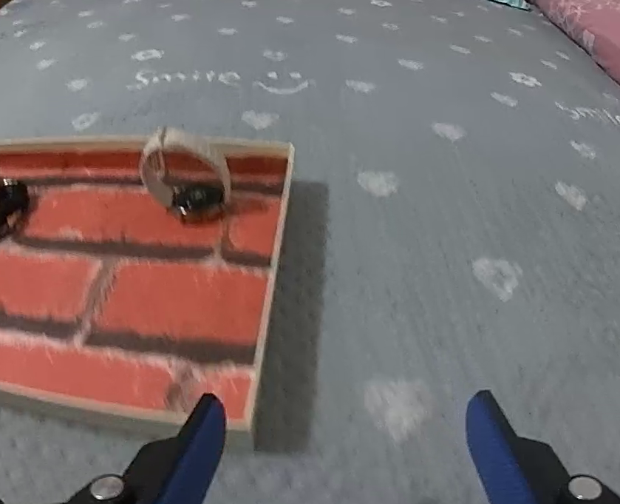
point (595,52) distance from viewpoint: 32 in.
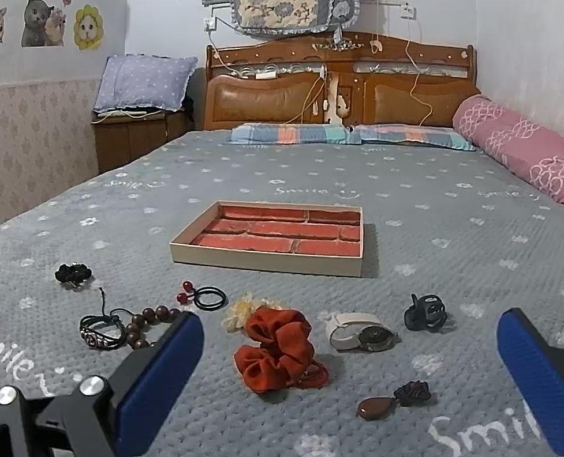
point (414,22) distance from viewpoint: 75 in.
